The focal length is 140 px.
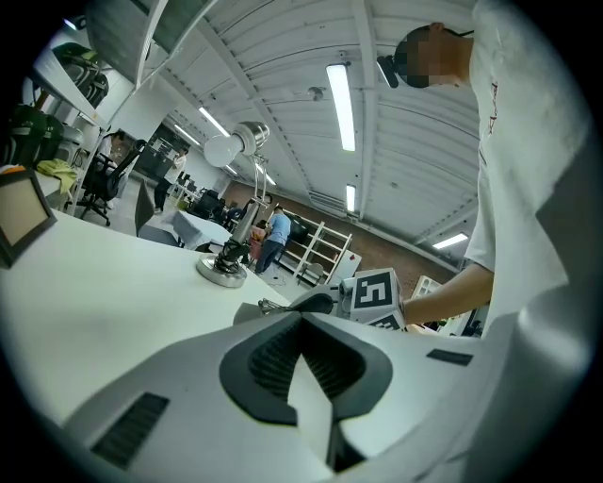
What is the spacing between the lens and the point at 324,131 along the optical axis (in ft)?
6.976

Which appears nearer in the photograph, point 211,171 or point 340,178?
point 340,178

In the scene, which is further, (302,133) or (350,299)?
(302,133)

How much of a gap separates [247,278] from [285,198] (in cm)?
507.8

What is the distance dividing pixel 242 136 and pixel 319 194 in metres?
4.497

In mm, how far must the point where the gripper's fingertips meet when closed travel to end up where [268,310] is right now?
170

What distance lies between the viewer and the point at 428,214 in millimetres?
2526

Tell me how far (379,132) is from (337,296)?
2386mm

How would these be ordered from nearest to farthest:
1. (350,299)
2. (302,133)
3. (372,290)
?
(372,290) → (350,299) → (302,133)

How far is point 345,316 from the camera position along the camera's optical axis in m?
0.191

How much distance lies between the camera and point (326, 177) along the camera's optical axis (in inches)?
142.54

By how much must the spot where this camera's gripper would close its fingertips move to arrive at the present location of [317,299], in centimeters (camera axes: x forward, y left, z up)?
(13.6, -2.3, -5.5)

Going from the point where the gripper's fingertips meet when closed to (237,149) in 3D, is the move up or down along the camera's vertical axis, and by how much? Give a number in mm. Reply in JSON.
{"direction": "up", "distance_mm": 199}

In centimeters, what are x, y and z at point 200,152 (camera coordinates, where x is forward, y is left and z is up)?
(394.2, 352.6, 311.4)

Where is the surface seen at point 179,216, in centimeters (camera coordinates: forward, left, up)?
(117.7, 121.9, 24.1)

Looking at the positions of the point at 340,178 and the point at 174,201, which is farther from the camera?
the point at 174,201

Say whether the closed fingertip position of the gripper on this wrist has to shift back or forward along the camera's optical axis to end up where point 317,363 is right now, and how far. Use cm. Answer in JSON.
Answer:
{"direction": "back", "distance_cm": 3.3}

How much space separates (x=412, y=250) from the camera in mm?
3791

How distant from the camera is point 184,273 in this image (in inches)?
11.18

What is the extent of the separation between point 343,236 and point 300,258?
1.512 m

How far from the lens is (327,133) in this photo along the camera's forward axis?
2.138 meters

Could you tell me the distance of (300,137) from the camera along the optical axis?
2.553m

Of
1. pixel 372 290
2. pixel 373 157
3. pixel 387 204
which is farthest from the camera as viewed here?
pixel 387 204

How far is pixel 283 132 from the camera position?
2.604m

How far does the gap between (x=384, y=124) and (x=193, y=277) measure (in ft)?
7.995

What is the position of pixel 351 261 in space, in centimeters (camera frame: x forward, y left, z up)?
(403.7, -153.9, -64.0)

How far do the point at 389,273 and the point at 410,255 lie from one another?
4929mm
